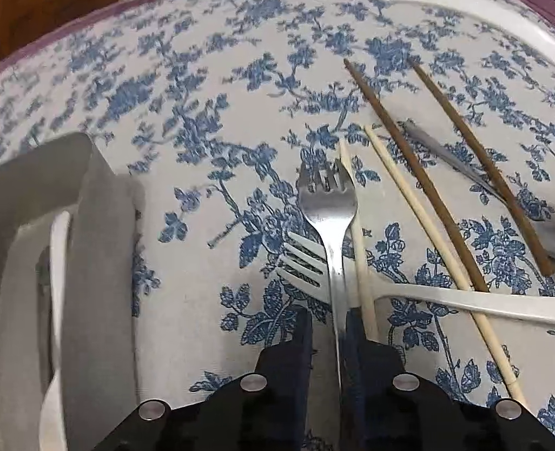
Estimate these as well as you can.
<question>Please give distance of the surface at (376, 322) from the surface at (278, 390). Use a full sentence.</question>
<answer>From the surface at (376, 322) to the surface at (278, 390) it is 7.1cm.</answer>
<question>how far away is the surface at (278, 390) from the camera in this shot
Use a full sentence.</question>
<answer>Along the camera's viewing axis, the surface at (278, 390) is 7.9cm out.</answer>
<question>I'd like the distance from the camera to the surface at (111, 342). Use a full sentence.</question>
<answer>From the lens, the surface at (111, 342) is about 12.2cm away.</answer>
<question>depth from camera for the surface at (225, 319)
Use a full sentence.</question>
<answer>The range from the camera to the surface at (225, 319) is 14.5cm.</answer>
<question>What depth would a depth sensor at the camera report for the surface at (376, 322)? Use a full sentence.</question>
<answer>Measured from the camera, the surface at (376, 322) is 13.6cm away.</answer>
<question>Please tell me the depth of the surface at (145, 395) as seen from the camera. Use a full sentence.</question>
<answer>The picture puts the surface at (145, 395) at a depth of 12.9cm.</answer>
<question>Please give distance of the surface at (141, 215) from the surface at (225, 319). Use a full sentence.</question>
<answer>Between the surface at (141, 215) and the surface at (225, 319), the distance is 8.2cm.</answer>
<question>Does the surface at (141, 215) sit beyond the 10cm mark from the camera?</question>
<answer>Yes</answer>
